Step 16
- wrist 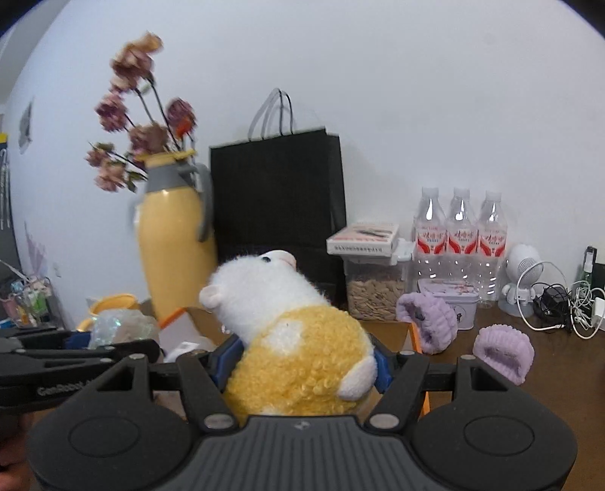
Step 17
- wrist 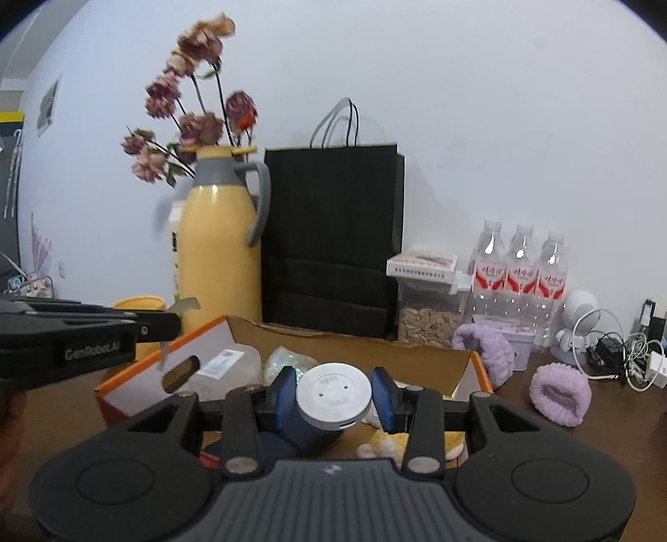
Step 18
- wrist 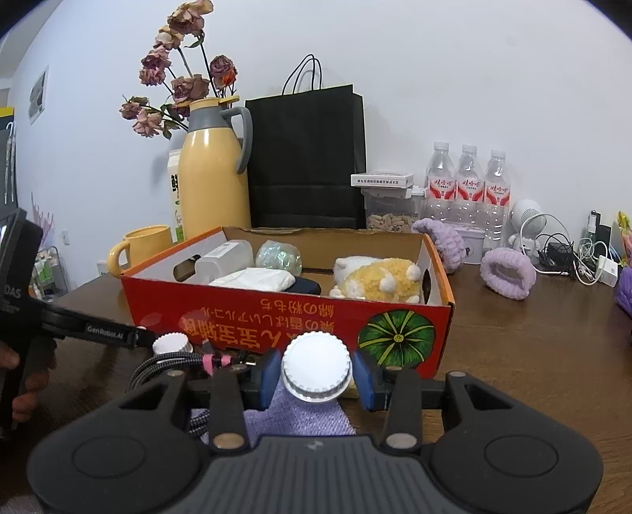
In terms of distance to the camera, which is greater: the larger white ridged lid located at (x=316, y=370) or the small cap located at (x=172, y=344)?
the small cap
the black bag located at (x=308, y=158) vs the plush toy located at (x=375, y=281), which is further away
the black bag
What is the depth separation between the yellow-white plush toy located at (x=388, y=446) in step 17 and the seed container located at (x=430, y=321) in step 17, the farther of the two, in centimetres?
about 25.1 cm
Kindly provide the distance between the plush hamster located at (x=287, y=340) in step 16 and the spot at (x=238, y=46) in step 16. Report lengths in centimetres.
about 69.9 cm
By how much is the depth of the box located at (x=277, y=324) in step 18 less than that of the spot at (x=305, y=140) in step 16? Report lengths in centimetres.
18.7 cm
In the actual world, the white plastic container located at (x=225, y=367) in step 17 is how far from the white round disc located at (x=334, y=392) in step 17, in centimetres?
about 18.7 cm
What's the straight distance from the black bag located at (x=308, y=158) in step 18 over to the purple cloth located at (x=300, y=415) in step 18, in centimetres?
about 49.9 cm
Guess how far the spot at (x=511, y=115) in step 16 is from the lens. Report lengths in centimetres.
about 36.9 cm
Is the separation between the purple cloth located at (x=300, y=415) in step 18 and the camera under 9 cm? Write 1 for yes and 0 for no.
0
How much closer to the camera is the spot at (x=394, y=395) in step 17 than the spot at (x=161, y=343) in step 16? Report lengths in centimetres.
23.5 cm
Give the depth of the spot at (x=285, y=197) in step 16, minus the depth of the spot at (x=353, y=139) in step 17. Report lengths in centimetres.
-7.6 cm
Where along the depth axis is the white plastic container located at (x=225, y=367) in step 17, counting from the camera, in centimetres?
about 28.5 cm
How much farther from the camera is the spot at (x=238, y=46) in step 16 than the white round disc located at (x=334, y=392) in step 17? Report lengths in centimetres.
35.8 cm
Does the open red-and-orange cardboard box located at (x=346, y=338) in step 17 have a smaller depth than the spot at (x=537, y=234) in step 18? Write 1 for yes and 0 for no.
1
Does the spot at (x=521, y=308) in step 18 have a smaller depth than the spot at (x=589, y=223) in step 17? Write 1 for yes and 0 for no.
1
